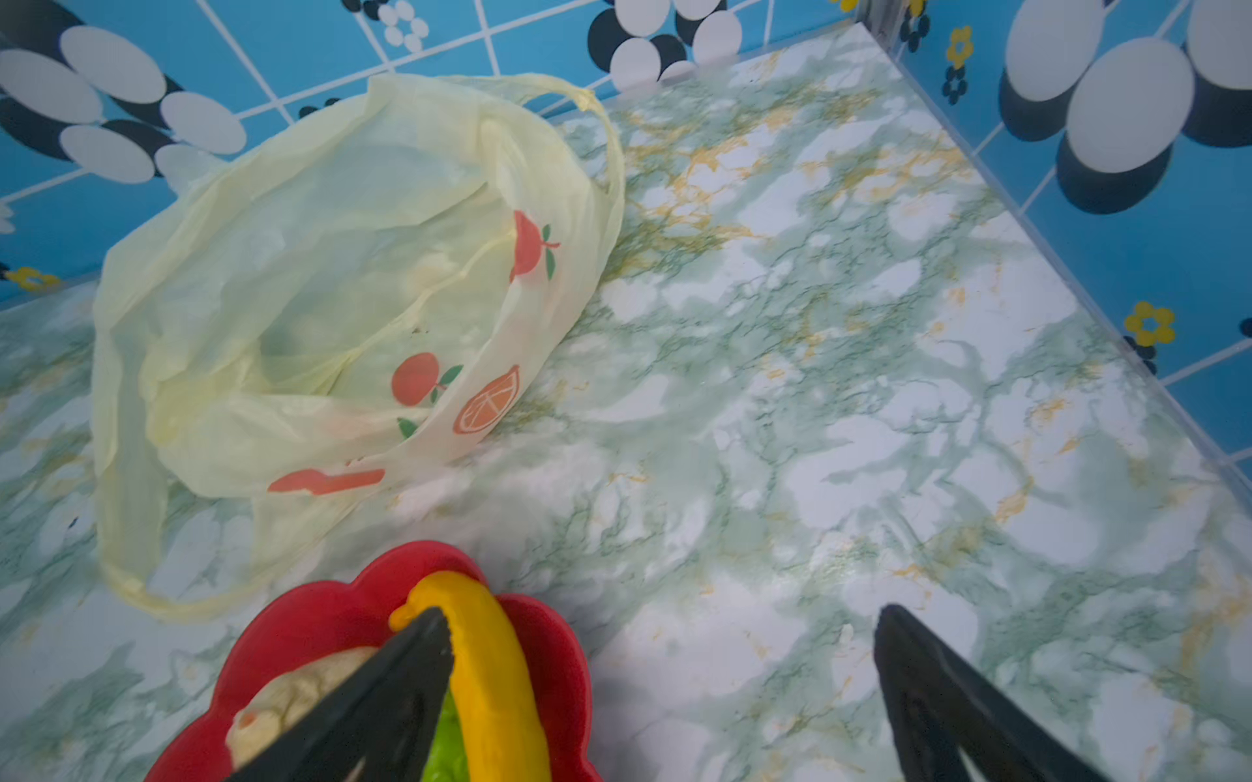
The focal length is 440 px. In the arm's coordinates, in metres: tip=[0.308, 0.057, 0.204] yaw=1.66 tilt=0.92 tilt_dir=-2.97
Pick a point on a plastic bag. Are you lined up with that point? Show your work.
Plastic bag: at (358, 281)
Spot straight below the gripper: (687, 617)
Error right in the picture ≈ -0.295 m
Error up in the picture ≈ 0.256 m
Picture right, in the arm's axes = (cos(yaw), sin(yaw)) = (cos(1.66), sin(1.66)) = (-0.089, 0.996)
Picture up, in the arm's axes = (-sin(yaw), cos(yaw)) = (-0.996, -0.089)
Move = error right × picture right + error up × picture up = -0.295 × (-0.089, 0.996) + 0.256 × (-0.996, -0.089) = (-0.229, -0.317) m
Target = tip + move = (0.308, 0.057) + (-0.229, -0.317) = (0.079, -0.260) m
Length of the move = √((-0.229)² + (-0.317)²) = 0.391 m
Lined up (within 0.02 m)? 0.391 ≥ 0.02, so no
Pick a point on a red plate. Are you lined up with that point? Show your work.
Red plate: at (328, 617)
Spot straight below the gripper: (687, 617)
Error right in the picture ≈ -0.211 m
Error up in the picture ≈ -0.002 m
Picture right, in the arm's axes = (cos(yaw), sin(yaw)) = (cos(1.66), sin(1.66)) = (-0.089, 0.996)
Picture up, in the arm's axes = (-sin(yaw), cos(yaw)) = (-0.996, -0.089)
Move = error right × picture right + error up × picture up = -0.211 × (-0.089, 0.996) + (-0.002) × (-0.996, -0.089) = (0.021, -0.210) m
Target = tip + move = (0.308, 0.057) + (0.021, -0.210) = (0.329, -0.153) m
Length of the move = √(0.021² + (-0.210)²) = 0.211 m
Lined up (within 0.02 m)? 0.211 ≥ 0.02, so no
